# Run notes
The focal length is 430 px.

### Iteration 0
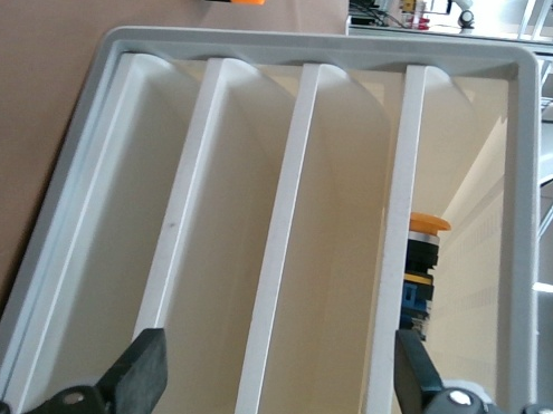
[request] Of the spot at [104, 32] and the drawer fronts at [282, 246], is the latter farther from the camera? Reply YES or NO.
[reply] NO.
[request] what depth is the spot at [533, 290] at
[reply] 8.4 inches.

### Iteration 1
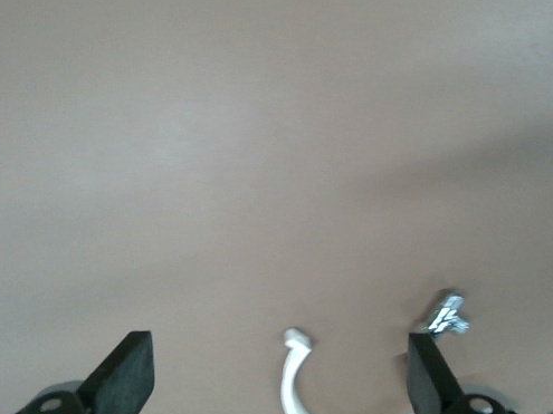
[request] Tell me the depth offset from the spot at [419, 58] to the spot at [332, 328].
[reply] 2.9 inches.
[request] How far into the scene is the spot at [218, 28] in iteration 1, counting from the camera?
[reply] 17.2 inches.
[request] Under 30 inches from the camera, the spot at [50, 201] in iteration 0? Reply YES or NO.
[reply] YES.
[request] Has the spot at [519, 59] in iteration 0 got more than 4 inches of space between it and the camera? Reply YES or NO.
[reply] YES.
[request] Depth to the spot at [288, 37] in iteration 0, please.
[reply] 11.1 inches.
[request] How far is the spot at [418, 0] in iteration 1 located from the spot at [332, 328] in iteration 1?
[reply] 14.1 inches.
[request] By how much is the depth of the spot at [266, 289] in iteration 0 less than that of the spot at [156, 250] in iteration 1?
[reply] 9.9 inches.
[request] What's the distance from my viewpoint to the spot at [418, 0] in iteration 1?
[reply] 16.0 inches.
